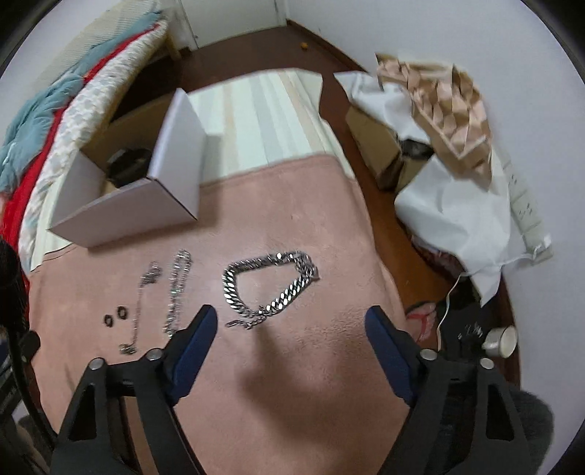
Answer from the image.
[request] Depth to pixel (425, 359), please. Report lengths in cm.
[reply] 6.6 centimetres, roughly.
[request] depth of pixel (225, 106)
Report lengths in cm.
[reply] 24.8 centimetres or so.
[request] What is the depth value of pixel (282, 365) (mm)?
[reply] About 150 millimetres.
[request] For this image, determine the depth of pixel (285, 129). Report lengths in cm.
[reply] It's about 22.1 centimetres away.
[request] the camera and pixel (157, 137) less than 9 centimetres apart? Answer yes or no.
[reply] No.
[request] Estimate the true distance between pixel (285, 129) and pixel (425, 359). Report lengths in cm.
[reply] Looks like 23.7 centimetres.
